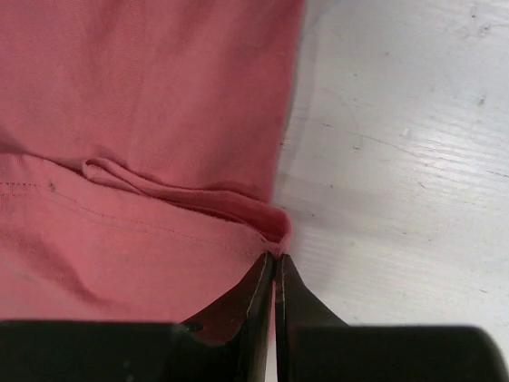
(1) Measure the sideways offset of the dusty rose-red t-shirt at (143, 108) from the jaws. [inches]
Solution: 2 in to the left
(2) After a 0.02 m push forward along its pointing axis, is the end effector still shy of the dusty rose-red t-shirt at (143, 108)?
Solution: Yes
